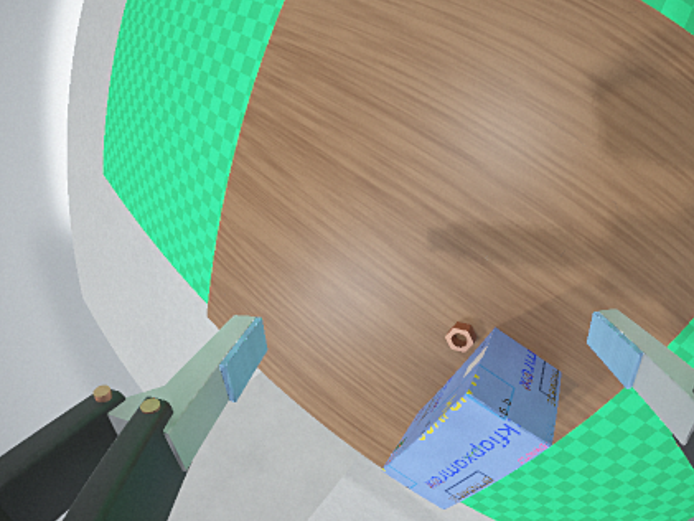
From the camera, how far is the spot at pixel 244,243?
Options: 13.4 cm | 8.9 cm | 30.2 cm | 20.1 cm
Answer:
30.2 cm
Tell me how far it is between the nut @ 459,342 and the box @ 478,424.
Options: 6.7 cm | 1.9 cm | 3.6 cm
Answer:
6.7 cm
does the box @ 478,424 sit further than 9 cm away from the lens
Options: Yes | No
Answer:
Yes
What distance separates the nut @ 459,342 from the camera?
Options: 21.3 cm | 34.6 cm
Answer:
21.3 cm
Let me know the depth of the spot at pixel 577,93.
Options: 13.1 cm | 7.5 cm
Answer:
13.1 cm
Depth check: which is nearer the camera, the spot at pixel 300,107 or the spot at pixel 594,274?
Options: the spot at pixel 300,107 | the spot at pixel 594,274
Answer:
the spot at pixel 594,274
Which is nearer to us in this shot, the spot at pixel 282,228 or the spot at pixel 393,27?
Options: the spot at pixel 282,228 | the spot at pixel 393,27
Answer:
the spot at pixel 393,27
